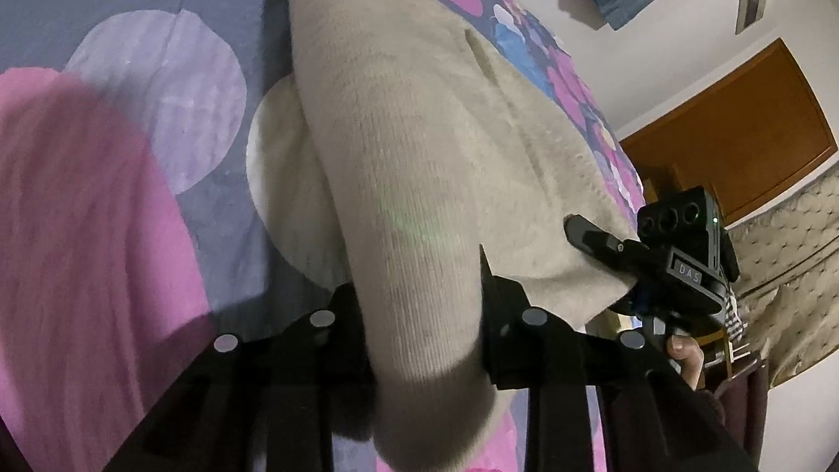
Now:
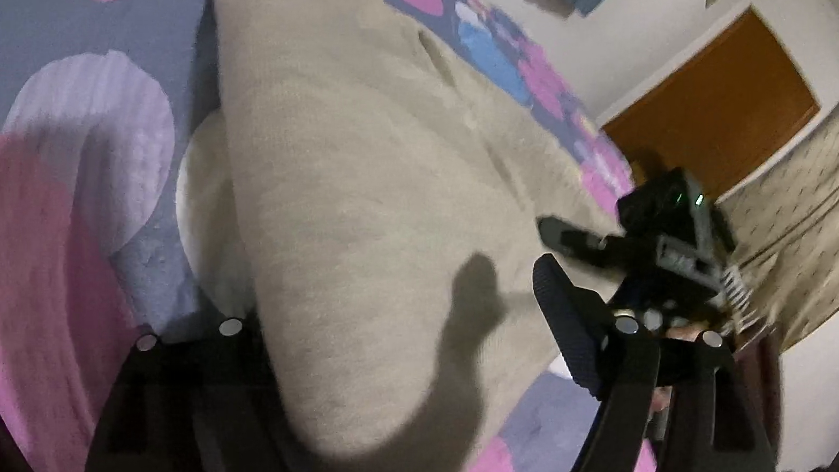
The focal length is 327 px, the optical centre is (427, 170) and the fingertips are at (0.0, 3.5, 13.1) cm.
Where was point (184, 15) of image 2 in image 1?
out of view
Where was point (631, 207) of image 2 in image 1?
[649, 218]
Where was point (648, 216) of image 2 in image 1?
[665, 228]
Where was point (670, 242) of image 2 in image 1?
[680, 255]
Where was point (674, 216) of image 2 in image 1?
[687, 232]
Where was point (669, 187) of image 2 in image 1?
[686, 204]
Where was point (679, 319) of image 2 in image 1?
[680, 330]
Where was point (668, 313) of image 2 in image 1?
[672, 322]
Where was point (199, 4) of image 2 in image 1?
out of view
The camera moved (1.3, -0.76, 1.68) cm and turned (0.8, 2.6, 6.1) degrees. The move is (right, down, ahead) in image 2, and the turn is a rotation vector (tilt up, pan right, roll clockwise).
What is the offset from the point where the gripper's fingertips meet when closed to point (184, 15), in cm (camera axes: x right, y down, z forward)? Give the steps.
Match in image 1: out of view, so can't triangulate
Depth ~ 11.5 cm
Right of the camera ~ -12.1 cm
Down from the camera ~ -7.7 cm
From the fingertips = (right, down, depth) - fingertips = (-12.1, -7.7, 11.5) - (0.0, 3.5, 13.1) = (-12.1, -11.2, -1.6) cm
Would closing now pinch that exact spot? no
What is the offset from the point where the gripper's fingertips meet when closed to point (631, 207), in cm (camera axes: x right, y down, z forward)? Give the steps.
Match in image 1: (649, 218)
Lens distortion: too large to triangulate
Depth ~ 24.6 cm
Right of the camera ~ 18.0 cm
Down from the camera ~ 3.2 cm
From the fingertips = (right, down, depth) - fingertips = (18.0, 3.2, 24.6) - (0.0, 3.5, 13.1) = (18.0, -0.3, 11.5) cm
Would closing now pinch that exact spot? no
